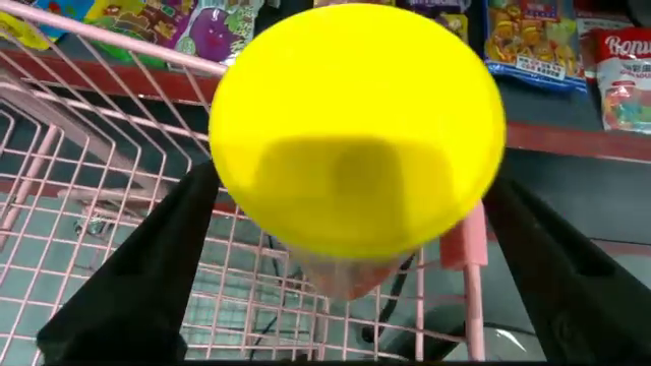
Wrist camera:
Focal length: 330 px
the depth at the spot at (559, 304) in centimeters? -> Roughly 8.4 centimeters from the viewpoint.
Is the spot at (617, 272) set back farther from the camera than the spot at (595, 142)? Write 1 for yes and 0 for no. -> 0
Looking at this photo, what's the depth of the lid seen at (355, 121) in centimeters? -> Roughly 7.8 centimeters.
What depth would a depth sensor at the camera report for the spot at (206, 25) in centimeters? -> About 43.1 centimeters from the camera.
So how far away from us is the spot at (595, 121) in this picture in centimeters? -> Looks like 49.3 centimeters.
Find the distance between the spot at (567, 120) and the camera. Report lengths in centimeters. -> Roughly 48.7 centimeters.
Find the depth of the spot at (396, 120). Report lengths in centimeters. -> Approximately 7.7 centimeters.
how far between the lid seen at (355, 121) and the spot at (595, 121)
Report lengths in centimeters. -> Around 58.0 centimeters, point to point.
